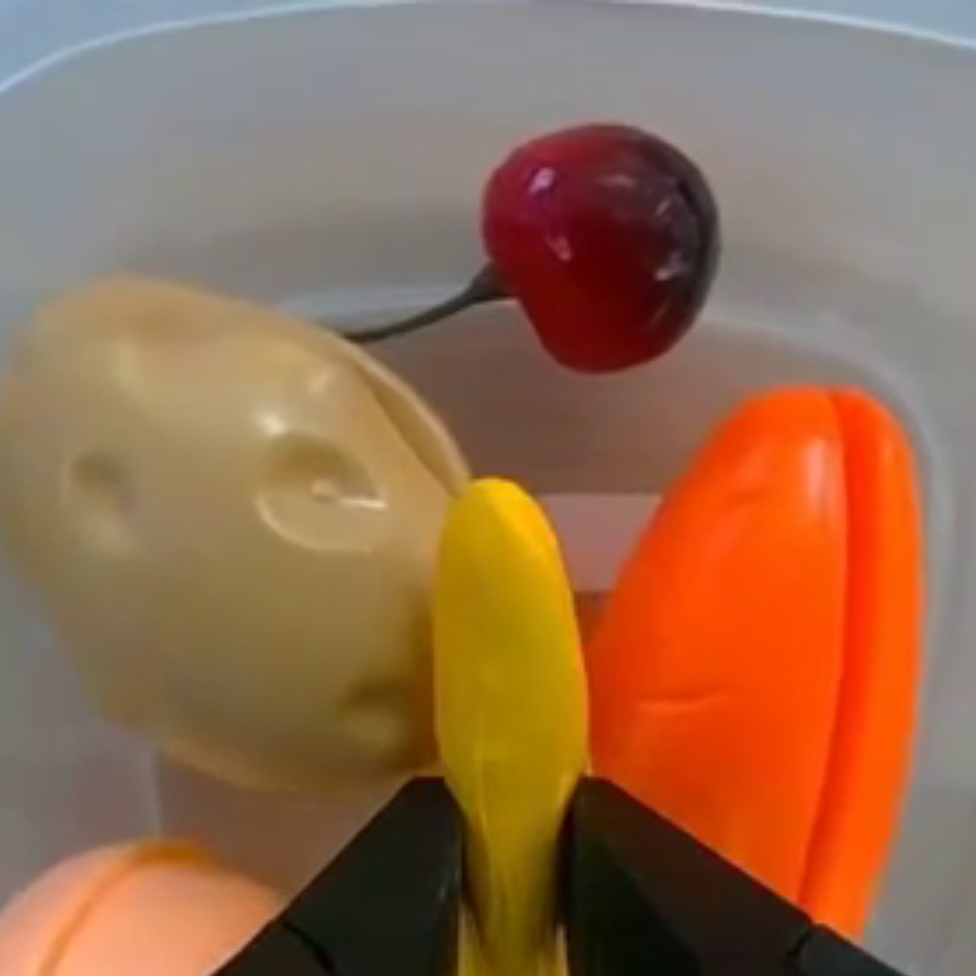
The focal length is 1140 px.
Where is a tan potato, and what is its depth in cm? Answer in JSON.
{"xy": [225, 474], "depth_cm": 9.5}
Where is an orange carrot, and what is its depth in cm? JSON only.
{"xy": [715, 652], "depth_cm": 10.4}
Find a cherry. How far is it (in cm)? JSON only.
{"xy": [599, 225], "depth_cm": 10.7}
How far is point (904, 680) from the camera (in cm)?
11.0
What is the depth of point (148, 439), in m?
0.09
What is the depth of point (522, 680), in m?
0.10
